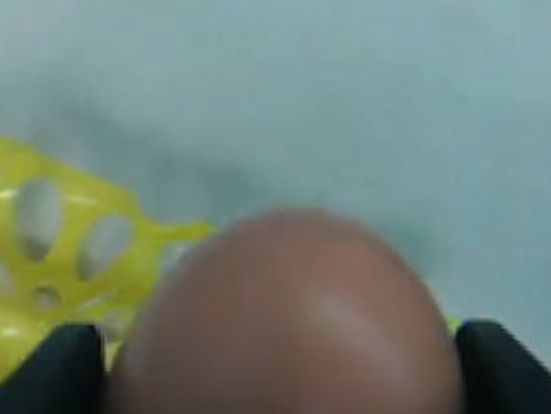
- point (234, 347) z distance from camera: 100 mm
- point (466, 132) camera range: 413 mm
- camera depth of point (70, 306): 297 mm
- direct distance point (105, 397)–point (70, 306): 189 mm
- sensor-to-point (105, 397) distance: 113 mm
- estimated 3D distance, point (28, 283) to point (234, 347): 212 mm
